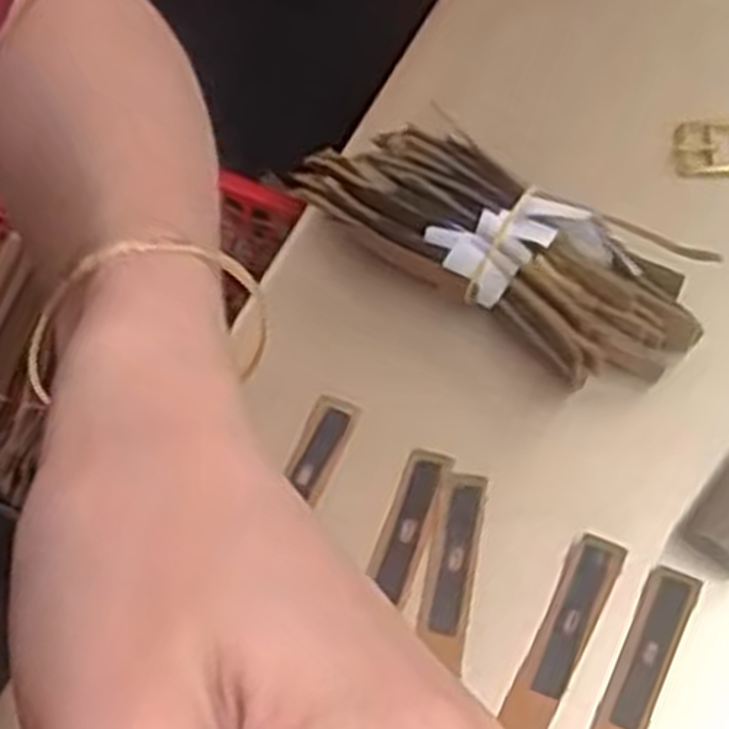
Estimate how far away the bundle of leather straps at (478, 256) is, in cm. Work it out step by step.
Endpoints: (305, 163), (694, 347)
Actual size ≈ 15.8 cm
Apparent size = √((694 − 305)² + (347 − 163)²) = 430 px
Focal length ≈ 1150 px
Depth = focal length × actual size ÷ apparent size = 1150 × 15.8 ÷ 430 = 42.3 cm
